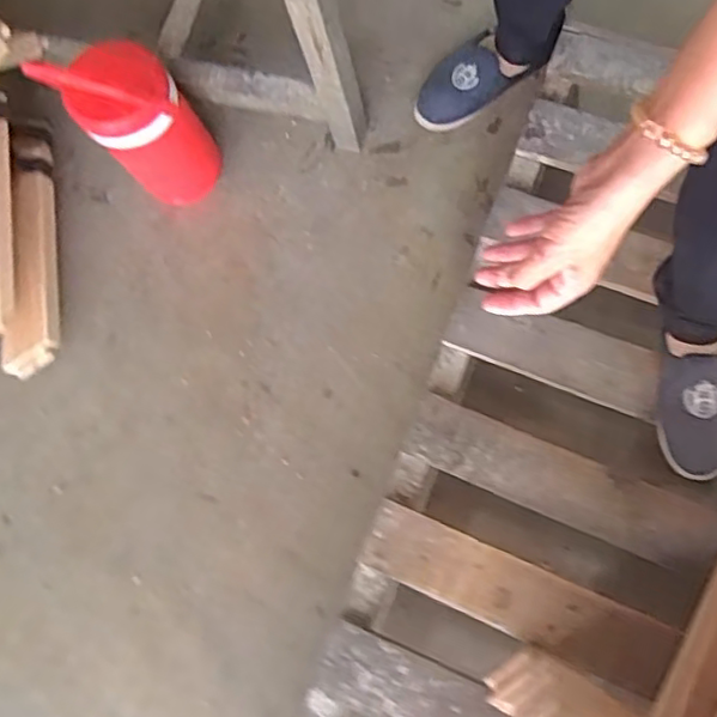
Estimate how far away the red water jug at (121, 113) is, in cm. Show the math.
Opposite edges: (44, 61), (194, 205)
True size ≈ 26.9 cm
Size in the image = √((194 - 44)² + (205 - 61)²) = 208 px
Focal length ≈ 720 px
Depth = focal length × true size / size in the image = 720 × 26.9 / 208 = 93.1 cm
